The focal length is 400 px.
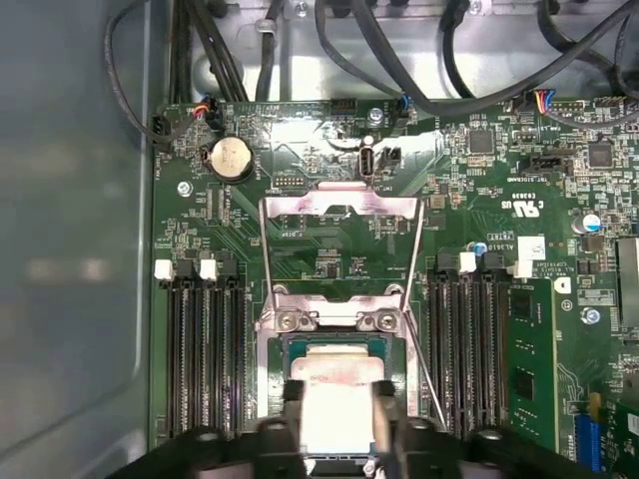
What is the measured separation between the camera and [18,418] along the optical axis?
0.372 ft

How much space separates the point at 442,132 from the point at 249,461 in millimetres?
166

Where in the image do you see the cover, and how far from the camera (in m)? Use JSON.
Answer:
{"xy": [301, 205], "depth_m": 0.184}

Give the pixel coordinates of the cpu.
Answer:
(333, 385)

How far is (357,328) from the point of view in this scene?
0.185 m

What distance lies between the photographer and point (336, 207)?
0.188 m

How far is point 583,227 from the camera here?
7.30 inches

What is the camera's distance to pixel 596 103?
0.636 ft

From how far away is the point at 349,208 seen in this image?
0.624 ft

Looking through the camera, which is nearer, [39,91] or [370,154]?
[39,91]

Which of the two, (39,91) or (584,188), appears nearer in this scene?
(39,91)

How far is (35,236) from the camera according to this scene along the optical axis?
4.70 inches

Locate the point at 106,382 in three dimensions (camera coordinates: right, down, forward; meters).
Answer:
(-0.085, 0.056, 0.158)

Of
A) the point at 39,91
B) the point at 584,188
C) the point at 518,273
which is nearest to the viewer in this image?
the point at 39,91

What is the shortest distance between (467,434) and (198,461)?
0.445 ft

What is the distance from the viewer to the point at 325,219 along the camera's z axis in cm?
18.6

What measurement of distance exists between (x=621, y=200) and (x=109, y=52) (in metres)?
0.240

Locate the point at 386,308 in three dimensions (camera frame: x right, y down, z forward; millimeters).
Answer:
(32, 30, 184)

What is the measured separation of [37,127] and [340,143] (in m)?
0.124
